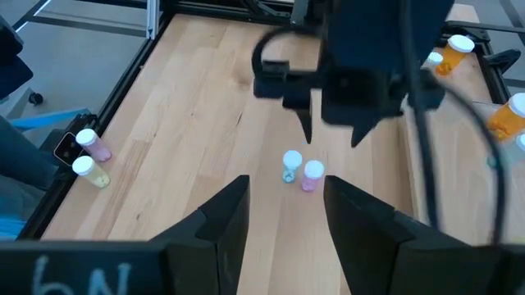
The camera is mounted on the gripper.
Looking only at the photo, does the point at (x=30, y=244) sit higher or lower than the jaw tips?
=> Lower
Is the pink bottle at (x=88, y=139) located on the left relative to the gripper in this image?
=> Yes
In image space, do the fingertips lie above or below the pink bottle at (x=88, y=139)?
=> Below
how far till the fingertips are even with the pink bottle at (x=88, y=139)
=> 27 cm
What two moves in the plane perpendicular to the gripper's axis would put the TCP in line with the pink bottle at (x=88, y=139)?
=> Left: 27 cm; down: 8 cm
